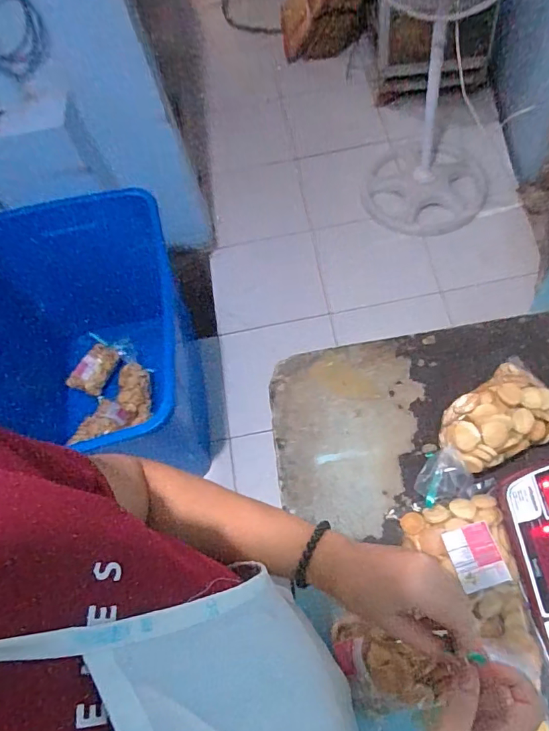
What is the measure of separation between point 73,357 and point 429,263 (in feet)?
4.300

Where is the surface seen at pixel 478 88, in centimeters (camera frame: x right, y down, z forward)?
(93.3, -119.2, 222.1)

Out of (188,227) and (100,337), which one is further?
(188,227)

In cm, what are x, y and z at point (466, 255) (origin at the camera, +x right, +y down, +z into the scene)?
(73.3, -39.0, 175.9)

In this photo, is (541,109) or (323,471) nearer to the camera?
(323,471)

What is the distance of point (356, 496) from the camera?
22.94 inches

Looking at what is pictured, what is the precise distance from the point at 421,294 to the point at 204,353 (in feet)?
2.673

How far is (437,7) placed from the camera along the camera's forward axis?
4.770 ft

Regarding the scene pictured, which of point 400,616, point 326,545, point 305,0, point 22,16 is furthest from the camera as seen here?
point 305,0

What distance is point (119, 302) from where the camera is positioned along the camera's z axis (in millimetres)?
1678

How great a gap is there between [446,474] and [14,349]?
1.541m

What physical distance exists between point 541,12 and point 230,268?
1.440m

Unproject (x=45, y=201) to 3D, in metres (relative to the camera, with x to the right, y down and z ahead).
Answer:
(-0.631, -0.434, 1.531)

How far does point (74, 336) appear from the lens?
5.532 feet

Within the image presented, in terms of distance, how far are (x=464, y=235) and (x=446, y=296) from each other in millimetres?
284

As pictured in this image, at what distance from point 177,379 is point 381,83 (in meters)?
1.571

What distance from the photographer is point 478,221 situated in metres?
1.831

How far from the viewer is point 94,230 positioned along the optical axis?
1.566 metres

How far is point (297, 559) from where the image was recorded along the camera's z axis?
356mm

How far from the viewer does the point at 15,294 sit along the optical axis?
63.97 inches

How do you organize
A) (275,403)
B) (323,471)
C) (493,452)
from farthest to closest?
(275,403) → (323,471) → (493,452)

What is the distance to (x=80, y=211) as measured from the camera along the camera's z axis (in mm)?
1533

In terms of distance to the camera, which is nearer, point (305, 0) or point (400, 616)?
point (400, 616)
